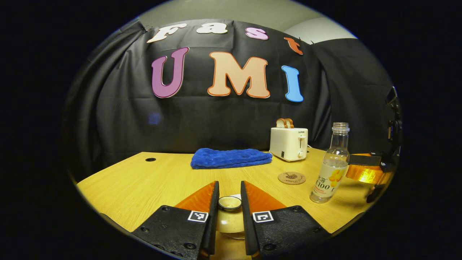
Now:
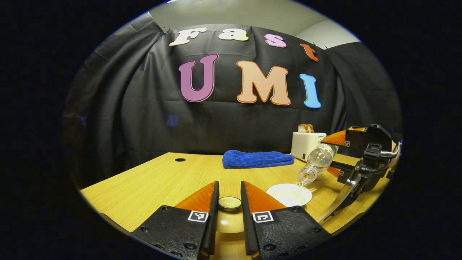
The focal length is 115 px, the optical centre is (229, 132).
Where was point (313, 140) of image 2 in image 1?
[292, 136]
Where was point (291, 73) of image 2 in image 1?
[271, 64]
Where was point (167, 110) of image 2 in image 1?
[138, 108]
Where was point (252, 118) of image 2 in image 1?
[225, 113]
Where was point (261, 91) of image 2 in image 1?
[235, 82]
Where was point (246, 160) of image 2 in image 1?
[216, 159]
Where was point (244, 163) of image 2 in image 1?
[213, 163]
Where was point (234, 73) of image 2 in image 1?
[206, 65]
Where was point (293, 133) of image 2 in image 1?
[272, 129]
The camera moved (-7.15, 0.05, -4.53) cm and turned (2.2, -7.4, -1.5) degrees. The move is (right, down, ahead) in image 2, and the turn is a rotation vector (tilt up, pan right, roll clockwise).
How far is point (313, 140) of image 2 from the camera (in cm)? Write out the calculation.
In image 1: (292, 136)
Lens distortion: too large to triangulate
Depth by eye ≈ 42.6 cm
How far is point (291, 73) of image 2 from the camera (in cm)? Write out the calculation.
In image 1: (271, 64)
Lens distortion: too large to triangulate
Depth by eye ≈ 62.2 cm
